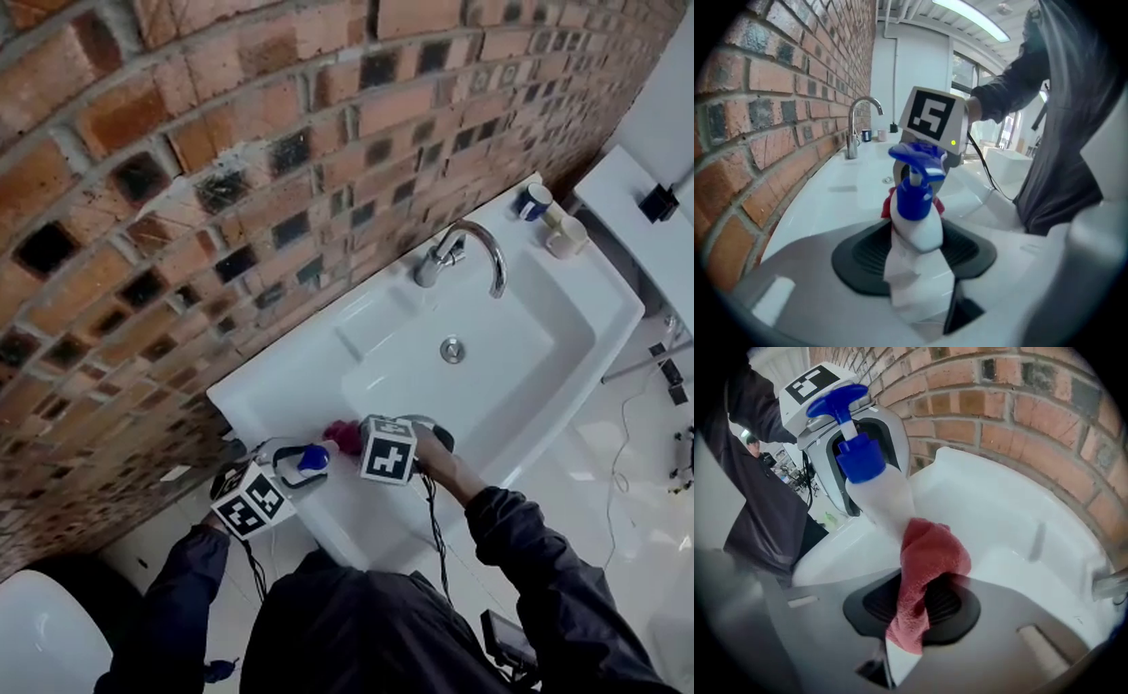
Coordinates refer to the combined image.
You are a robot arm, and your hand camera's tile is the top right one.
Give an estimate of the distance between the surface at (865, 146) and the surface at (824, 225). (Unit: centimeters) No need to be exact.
56 cm
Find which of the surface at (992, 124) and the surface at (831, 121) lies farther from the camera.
the surface at (992, 124)
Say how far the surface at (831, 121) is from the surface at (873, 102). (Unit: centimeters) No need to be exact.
18 cm
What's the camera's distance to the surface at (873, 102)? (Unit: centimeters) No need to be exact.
34 cm
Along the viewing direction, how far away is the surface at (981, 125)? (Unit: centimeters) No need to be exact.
242 cm
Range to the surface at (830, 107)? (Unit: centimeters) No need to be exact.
29 cm
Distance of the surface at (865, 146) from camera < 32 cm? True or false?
false
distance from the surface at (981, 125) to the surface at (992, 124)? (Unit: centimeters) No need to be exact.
55 cm
